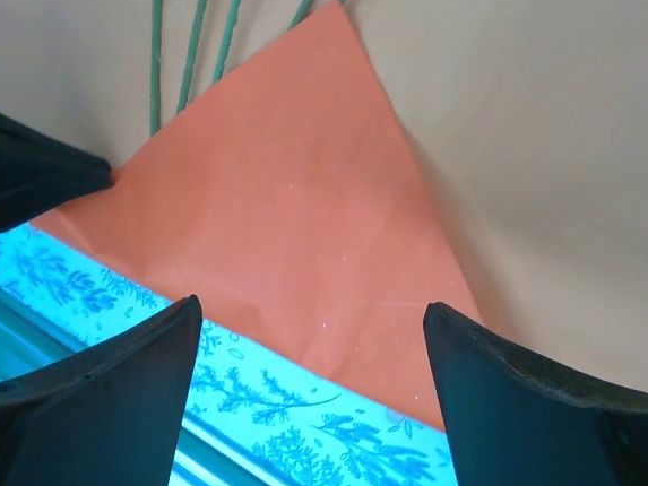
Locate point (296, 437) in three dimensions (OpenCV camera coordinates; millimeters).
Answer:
(-17, 123, 276)

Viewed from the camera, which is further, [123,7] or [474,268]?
[123,7]

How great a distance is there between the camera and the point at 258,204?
0.267 meters

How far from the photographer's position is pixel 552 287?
0.217 metres

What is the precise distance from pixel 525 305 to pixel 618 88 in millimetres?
107

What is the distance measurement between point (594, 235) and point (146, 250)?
26.3 centimetres

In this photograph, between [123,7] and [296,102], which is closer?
[296,102]

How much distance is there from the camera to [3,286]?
355 mm

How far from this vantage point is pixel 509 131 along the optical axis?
8.54 inches

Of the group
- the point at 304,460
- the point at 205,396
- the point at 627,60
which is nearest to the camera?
the point at 627,60

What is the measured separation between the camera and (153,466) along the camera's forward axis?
0.343ft

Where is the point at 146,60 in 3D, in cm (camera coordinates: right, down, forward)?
(-11.4, -11.7, 28.3)

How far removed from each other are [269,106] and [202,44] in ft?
0.196

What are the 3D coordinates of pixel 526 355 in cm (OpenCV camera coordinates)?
(4.4, 2.4, 9.6)

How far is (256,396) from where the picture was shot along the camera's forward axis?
283mm

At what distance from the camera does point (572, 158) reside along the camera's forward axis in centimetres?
20.9

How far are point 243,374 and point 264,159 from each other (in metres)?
0.137

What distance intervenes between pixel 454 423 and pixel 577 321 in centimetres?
13.3

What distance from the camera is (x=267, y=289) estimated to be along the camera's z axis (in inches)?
10.69

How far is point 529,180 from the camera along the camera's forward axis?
21.6 cm

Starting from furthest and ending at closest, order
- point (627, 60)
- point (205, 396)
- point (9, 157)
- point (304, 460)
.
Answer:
point (205, 396) > point (304, 460) > point (9, 157) > point (627, 60)

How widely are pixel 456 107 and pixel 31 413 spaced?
216 millimetres

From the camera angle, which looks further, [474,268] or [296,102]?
[296,102]
